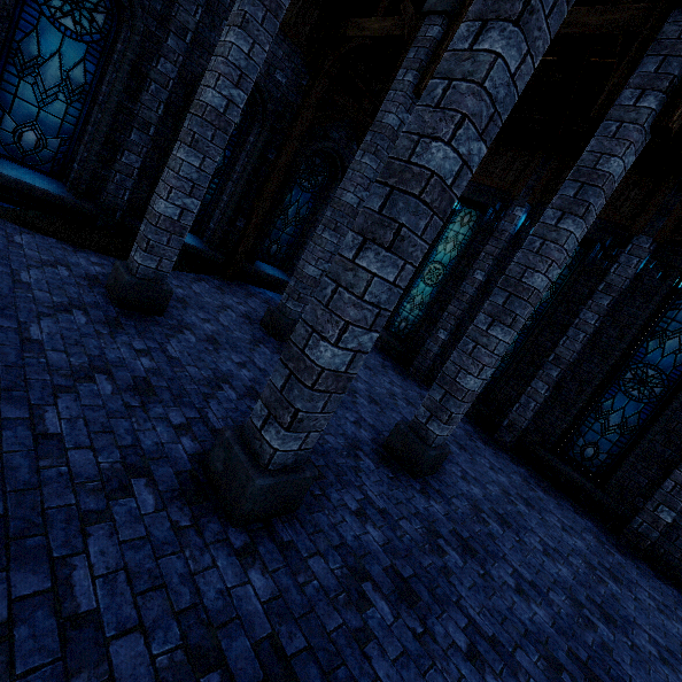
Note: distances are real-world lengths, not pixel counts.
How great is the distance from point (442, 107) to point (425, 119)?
14 centimetres

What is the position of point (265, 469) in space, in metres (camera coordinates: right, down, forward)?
(-0.62, 1.06, 3.12)

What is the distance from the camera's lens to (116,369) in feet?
13.8

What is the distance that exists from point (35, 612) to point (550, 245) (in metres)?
5.81

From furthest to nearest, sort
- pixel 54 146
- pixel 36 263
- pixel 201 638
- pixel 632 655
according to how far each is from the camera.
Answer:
pixel 54 146
pixel 36 263
pixel 632 655
pixel 201 638

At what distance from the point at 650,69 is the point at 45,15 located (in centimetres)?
942

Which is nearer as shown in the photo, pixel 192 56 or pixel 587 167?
pixel 587 167

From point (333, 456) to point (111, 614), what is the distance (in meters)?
2.96

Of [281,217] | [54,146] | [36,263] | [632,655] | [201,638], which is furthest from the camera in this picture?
[281,217]

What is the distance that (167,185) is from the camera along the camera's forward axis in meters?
5.21

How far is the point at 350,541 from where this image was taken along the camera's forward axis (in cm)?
364

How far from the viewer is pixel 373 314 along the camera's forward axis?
289 cm

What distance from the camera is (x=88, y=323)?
476 centimetres

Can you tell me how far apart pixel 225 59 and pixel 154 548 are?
5.62m

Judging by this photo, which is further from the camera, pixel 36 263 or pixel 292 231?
pixel 292 231

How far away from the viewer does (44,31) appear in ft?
21.0

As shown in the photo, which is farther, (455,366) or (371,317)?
(455,366)

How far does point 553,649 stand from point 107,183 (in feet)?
33.9

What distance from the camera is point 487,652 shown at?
327 cm

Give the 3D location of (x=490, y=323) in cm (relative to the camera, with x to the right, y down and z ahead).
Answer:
(210, -26, 508)

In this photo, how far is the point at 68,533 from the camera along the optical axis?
2.43m

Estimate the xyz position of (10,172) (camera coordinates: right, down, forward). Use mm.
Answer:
(-5962, -3056, 6683)

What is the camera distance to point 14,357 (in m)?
3.57
